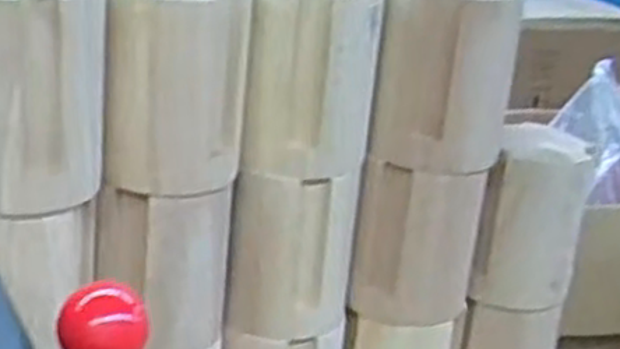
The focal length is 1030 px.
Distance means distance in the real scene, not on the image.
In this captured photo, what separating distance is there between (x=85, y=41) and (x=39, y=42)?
2.3 cm

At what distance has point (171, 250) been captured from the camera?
0.53 metres

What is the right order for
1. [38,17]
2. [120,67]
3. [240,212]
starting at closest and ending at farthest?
[38,17], [120,67], [240,212]

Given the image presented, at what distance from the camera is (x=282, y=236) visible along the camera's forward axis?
22.16 inches

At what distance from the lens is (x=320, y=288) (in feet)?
1.92

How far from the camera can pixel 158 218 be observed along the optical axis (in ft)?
1.70

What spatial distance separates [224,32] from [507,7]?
0.493ft

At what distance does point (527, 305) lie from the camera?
2.113ft

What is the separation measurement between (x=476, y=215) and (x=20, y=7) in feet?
0.99

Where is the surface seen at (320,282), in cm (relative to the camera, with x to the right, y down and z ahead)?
(0.6, 6.1, 58.4)

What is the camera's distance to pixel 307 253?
0.57 metres

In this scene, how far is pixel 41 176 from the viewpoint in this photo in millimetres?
465

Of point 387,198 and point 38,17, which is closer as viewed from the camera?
point 38,17

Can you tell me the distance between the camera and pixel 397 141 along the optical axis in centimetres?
57.8

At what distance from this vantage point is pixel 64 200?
18.73 inches

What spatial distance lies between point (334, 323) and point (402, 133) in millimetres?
122

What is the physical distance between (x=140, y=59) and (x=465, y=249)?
0.23m

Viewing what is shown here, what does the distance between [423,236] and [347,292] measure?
2.34 inches

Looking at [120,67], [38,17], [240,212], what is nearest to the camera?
[38,17]

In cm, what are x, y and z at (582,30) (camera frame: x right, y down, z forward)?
(36.2, -19.2, 137.6)

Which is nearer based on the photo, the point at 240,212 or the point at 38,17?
the point at 38,17

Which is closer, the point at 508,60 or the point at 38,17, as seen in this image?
the point at 38,17

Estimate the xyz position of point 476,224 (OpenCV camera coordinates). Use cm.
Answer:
(10.0, 3.0, 61.7)
